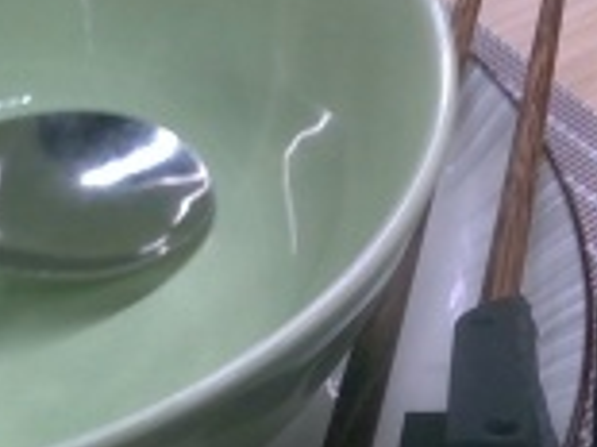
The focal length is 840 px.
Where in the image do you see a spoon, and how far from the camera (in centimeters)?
(36, 202), 14.9 centimeters

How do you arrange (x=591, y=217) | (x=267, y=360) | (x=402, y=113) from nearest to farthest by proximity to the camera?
1. (x=267, y=360)
2. (x=402, y=113)
3. (x=591, y=217)

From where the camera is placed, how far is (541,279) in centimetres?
14.0

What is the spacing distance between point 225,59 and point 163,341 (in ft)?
0.171

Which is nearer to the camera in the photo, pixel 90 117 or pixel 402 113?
pixel 402 113

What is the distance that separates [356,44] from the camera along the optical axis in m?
0.134

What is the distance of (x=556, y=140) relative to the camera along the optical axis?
8.17 inches

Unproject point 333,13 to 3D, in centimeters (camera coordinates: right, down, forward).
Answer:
(0.6, -3.3, 13.8)

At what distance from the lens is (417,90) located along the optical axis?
113 mm

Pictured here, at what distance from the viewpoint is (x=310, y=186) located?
0.154 meters

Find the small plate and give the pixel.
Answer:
(437, 287)

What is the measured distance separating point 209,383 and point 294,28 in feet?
0.278

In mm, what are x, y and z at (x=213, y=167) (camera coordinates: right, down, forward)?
(-15, -10, 168)

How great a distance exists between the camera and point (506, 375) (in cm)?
8.4

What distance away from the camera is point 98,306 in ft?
0.535

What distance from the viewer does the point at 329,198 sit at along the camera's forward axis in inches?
5.79

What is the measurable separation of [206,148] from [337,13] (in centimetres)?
4.4

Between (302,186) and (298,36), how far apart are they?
26 millimetres

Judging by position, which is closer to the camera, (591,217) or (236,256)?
(236,256)
